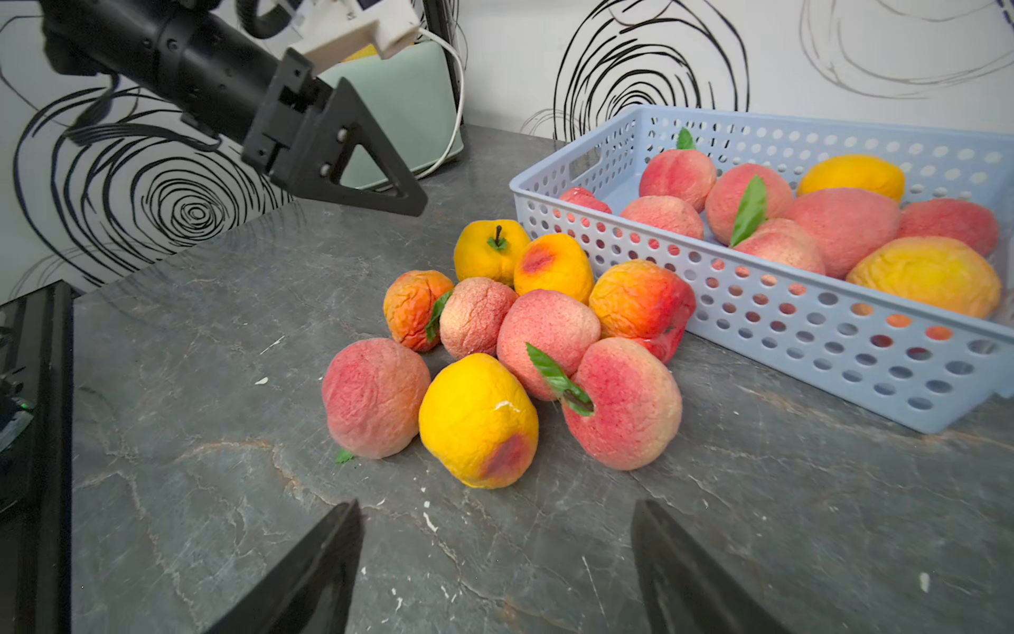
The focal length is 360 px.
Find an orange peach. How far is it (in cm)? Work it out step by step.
Position in the image: (642, 302)
Opposite edges: (595, 284), (685, 325)
Size in the image = sqrt((685 - 595)**2 + (325 - 284)**2) = 99 px
Real size ~ 6.7 cm
Depth = focal length * real size / size in the image = 360 * 6.7 / 99 = 24.4 cm
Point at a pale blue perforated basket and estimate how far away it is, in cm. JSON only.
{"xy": [917, 362], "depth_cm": 19.0}
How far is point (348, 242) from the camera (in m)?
0.48
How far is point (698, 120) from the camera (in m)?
0.41
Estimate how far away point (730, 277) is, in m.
0.23
